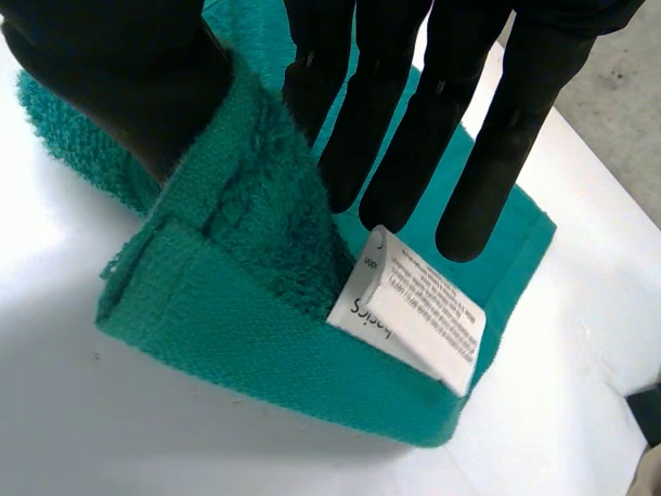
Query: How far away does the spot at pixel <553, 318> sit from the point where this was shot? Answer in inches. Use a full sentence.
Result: The camera sees the spot at pixel <553, 318> at a depth of 11 in.
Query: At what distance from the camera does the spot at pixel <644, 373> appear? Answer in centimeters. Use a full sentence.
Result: Looking through the camera, the spot at pixel <644, 373> is about 31 cm away.
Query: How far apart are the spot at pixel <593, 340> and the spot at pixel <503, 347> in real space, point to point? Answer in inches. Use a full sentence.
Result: Taking depth into account, the spot at pixel <593, 340> and the spot at pixel <503, 347> are 4 in apart.
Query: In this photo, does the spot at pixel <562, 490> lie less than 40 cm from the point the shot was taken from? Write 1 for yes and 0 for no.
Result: 1
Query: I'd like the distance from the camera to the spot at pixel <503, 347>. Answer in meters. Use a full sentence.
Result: The spot at pixel <503, 347> sits 0.25 m from the camera.
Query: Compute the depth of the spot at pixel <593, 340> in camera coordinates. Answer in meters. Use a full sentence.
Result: From the viewpoint of this photo, the spot at pixel <593, 340> is 0.30 m away.
